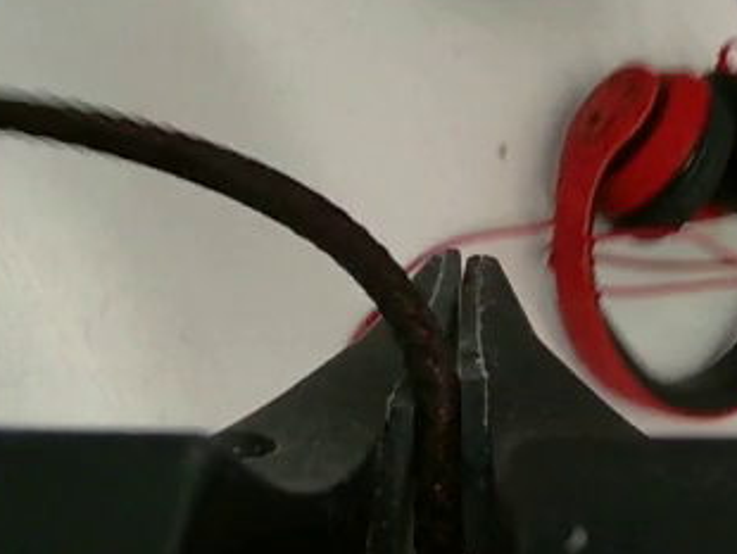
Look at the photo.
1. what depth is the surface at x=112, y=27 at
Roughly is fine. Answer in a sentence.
The z-distance from the camera to the surface at x=112, y=27 is 380 millimeters.
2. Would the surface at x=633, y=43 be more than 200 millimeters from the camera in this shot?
Yes
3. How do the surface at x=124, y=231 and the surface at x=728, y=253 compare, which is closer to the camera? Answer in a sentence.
Comparing how far the surface at x=124, y=231 and the surface at x=728, y=253 are from the camera, the nearer is the surface at x=124, y=231.
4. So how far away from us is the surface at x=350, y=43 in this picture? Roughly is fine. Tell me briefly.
The surface at x=350, y=43 is at a depth of 421 millimeters.
